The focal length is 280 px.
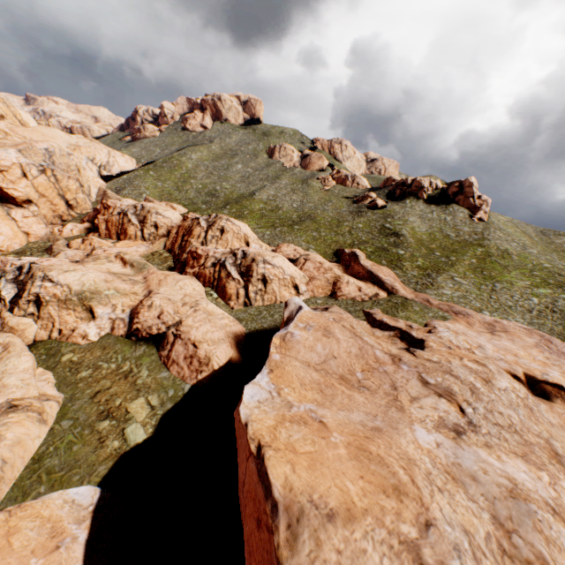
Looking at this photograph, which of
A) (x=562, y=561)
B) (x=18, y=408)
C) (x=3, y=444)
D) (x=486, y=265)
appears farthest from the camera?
(x=486, y=265)

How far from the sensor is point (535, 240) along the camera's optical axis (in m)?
64.0

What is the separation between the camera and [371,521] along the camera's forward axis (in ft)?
33.9

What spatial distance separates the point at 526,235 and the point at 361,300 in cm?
5322

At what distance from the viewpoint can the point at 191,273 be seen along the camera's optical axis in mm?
42531

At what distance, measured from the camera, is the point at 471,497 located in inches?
511

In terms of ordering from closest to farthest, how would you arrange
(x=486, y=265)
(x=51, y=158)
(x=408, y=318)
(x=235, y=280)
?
(x=408, y=318) → (x=235, y=280) → (x=486, y=265) → (x=51, y=158)

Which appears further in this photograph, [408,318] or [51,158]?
[51,158]

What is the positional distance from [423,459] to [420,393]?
5.61 metres

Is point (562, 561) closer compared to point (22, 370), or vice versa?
point (562, 561)

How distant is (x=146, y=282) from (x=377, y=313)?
3207cm

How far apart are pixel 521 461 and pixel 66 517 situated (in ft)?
83.4

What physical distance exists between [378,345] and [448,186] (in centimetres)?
6777

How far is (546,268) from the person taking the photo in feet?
159

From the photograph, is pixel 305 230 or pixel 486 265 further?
pixel 305 230

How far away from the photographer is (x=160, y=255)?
51469 millimetres

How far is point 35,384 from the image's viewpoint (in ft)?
81.4

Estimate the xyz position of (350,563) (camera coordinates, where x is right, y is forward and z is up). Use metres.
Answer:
(2.21, 9.12, -9.08)

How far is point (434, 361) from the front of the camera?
70.9ft

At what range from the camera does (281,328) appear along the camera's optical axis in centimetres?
2761

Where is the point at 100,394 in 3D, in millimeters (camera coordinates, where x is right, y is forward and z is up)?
(-16506, 25578, -10111)

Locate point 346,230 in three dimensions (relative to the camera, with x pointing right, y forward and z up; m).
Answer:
(14.27, 62.97, 11.51)

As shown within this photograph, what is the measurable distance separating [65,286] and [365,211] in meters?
62.4
